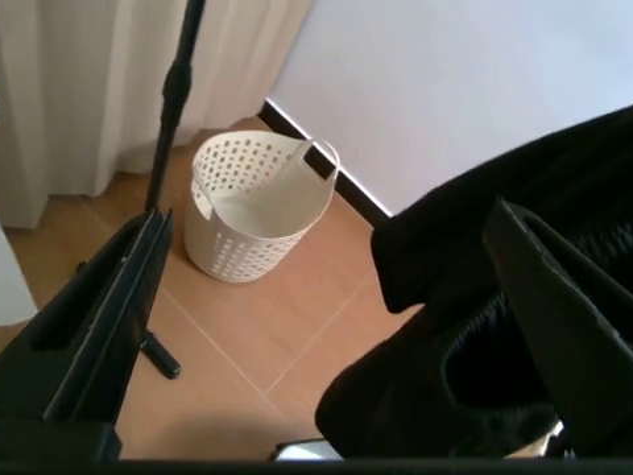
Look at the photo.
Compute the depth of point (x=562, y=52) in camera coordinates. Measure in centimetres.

Point (x=562, y=52) sits about 114 centimetres away.

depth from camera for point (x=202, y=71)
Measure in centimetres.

Roughly 127 centimetres from the viewpoint.

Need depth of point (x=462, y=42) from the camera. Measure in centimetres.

126 centimetres.

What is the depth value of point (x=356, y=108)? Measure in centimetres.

About 156 centimetres from the camera.

